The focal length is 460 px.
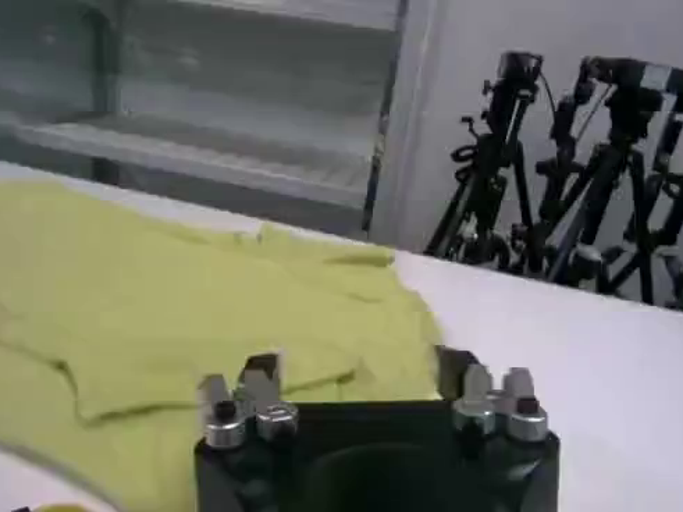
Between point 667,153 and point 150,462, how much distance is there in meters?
1.265

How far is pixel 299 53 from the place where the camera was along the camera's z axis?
1.277m

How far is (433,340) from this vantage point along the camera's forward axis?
1.203ft

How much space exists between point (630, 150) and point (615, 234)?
0.799ft

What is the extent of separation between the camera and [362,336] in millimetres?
361

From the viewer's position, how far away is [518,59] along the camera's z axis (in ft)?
2.928

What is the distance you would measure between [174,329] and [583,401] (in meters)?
0.297

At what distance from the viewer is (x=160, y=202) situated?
574mm

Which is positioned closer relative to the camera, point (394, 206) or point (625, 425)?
point (625, 425)

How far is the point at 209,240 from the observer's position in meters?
0.482

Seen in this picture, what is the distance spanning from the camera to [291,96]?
1.323 m

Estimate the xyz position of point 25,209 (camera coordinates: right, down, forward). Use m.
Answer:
(-0.329, -0.048, 0.484)

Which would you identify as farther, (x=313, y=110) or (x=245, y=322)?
(x=313, y=110)

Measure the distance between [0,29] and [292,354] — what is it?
1210 millimetres

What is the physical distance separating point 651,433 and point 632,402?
0.031 metres

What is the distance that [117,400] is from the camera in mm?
259

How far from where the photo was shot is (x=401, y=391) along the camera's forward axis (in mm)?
303

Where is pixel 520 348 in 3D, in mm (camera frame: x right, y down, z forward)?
(148, 76, 375)

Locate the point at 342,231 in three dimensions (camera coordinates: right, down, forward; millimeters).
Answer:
(5, -72, 1389)

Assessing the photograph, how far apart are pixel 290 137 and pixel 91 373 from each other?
1166 mm

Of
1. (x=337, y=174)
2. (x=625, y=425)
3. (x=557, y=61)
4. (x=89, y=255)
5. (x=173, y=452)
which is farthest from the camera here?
(x=557, y=61)

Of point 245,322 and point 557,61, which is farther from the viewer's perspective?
point 557,61

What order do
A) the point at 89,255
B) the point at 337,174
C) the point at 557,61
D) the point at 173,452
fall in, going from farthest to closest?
the point at 557,61
the point at 337,174
the point at 89,255
the point at 173,452
